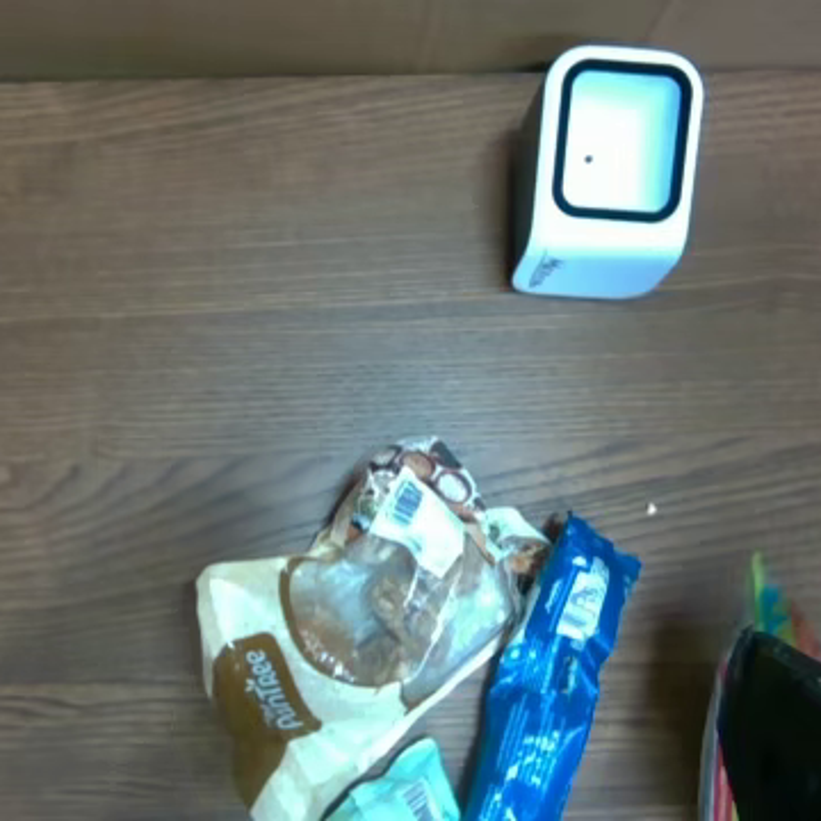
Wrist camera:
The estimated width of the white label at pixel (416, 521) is three centimetres.
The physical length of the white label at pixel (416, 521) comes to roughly five centimetres.
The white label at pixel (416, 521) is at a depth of forty centimetres.
